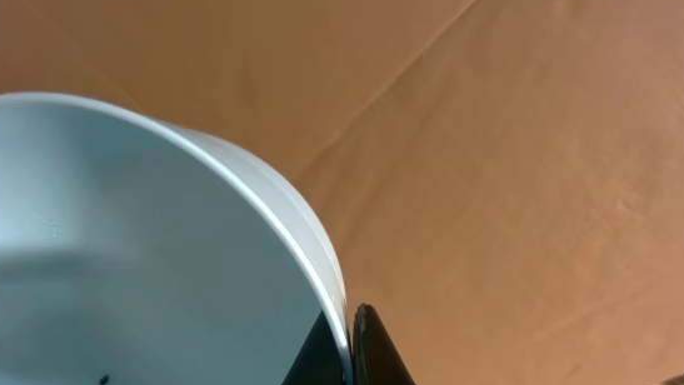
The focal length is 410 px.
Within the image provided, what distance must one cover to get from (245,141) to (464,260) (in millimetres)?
230

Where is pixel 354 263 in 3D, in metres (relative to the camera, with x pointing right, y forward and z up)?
(0.012, 0.402, -0.070)

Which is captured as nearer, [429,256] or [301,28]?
[301,28]

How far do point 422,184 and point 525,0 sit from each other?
15.8 centimetres

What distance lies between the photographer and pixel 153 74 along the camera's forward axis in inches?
13.83

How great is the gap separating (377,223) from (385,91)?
0.121 m

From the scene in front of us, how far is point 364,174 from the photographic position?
361 mm

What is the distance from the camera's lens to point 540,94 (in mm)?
310

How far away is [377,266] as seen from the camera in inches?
15.73

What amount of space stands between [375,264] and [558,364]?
0.709 ft

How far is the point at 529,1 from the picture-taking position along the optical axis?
285 millimetres

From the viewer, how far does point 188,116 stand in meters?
0.364

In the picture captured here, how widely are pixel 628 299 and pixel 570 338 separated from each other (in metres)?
0.065

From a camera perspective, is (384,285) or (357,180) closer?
(357,180)

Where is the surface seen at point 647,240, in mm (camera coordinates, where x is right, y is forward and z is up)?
(259, 344, -41)

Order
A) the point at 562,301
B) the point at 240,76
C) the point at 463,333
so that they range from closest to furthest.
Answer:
the point at 240,76 < the point at 562,301 < the point at 463,333

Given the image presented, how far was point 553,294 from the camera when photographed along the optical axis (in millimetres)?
380

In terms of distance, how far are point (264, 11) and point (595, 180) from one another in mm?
299

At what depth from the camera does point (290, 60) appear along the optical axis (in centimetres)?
32.9

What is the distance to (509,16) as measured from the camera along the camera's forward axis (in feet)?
0.955

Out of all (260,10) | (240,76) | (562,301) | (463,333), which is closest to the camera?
(260,10)

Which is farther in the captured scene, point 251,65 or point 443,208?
point 443,208

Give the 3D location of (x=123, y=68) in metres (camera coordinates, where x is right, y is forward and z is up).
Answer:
(-0.193, 0.353, 0.110)
